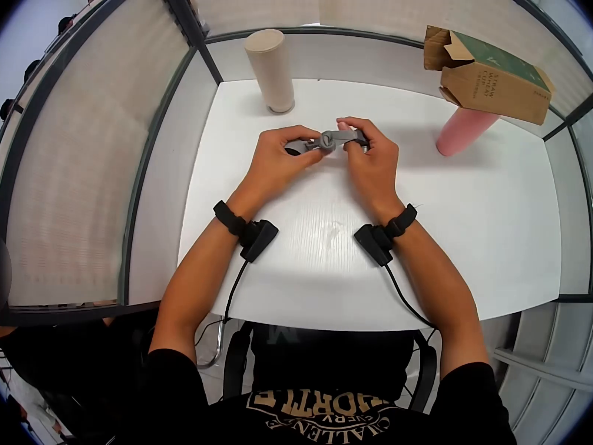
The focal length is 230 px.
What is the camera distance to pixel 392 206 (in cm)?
30.8

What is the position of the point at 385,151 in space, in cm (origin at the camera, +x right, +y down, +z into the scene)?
(12.3, -9.7, 28.5)

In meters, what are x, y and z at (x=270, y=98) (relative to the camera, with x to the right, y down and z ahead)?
(-0.045, -0.215, 0.352)

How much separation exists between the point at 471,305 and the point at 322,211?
29.6cm

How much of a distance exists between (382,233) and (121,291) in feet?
1.258

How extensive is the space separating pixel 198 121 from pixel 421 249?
47.6 centimetres

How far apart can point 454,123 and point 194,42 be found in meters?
0.490

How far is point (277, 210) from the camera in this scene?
0.375 meters

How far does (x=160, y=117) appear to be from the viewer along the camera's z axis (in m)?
0.277

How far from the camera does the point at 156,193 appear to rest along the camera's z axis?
0.368 meters

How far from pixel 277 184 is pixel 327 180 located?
0.104m

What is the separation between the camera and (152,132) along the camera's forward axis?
0.887 ft

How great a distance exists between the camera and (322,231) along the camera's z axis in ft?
1.205

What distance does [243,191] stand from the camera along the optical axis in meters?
0.325

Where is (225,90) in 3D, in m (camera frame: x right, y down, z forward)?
(-0.156, -0.284, 0.420)

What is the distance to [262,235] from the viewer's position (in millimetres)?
341

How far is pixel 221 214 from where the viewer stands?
32.7 centimetres
